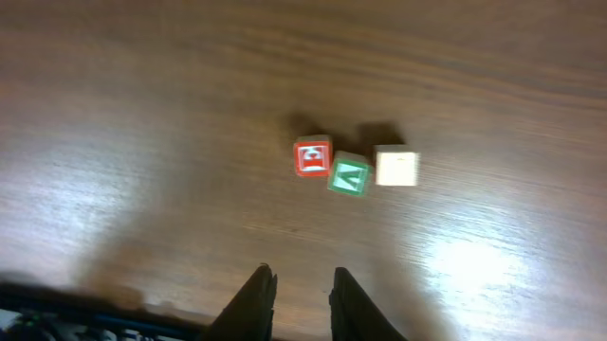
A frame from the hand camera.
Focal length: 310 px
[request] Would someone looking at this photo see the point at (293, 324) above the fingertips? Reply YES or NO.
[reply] NO
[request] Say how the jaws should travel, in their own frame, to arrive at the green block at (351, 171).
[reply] 4.2cm to the right, 3.9cm down, 16.6cm forward
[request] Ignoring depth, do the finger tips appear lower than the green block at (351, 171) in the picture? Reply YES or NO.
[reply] YES
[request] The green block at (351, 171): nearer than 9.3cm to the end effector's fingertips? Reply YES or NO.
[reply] NO
